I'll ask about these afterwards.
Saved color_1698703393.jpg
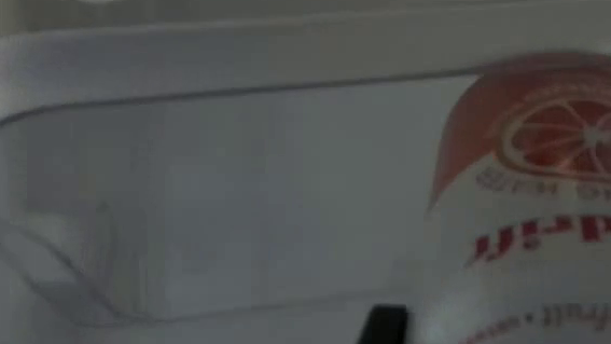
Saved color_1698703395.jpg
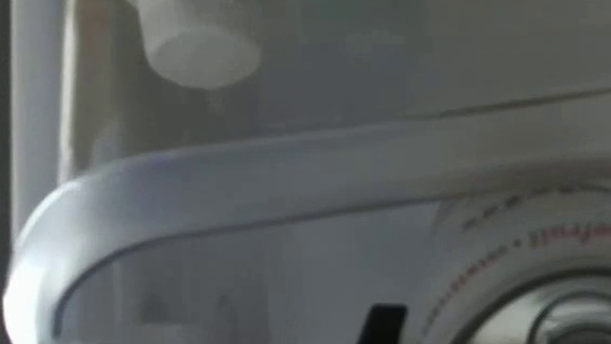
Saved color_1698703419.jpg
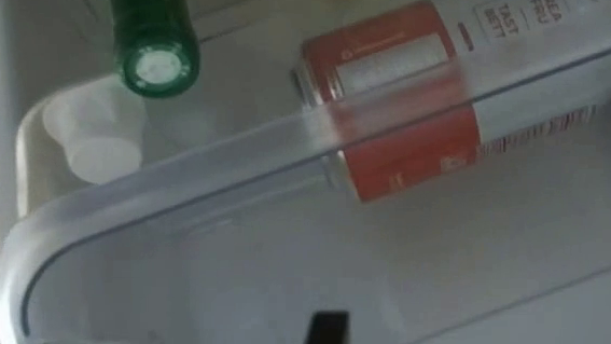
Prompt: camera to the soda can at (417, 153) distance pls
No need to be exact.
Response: 29 centimetres

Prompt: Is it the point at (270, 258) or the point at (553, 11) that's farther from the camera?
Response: The point at (270, 258)

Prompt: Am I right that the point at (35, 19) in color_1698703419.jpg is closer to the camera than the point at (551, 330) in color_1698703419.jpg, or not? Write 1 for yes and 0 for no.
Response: 0

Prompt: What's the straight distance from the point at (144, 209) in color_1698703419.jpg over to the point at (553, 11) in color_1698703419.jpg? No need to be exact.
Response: 16 centimetres

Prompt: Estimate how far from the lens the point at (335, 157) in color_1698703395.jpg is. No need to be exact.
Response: 16 centimetres

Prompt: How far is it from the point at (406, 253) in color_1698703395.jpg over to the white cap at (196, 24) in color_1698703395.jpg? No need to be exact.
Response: 12 centimetres

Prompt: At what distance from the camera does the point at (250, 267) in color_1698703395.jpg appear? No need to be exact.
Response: 27 centimetres

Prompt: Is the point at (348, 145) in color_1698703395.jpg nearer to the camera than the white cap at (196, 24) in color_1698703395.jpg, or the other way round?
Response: The point at (348, 145) in color_1698703395.jpg

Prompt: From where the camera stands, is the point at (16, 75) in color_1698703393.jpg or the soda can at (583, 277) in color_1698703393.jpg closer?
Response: The soda can at (583, 277) in color_1698703393.jpg

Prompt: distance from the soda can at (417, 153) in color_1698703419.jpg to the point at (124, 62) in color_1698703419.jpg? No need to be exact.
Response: 10 centimetres

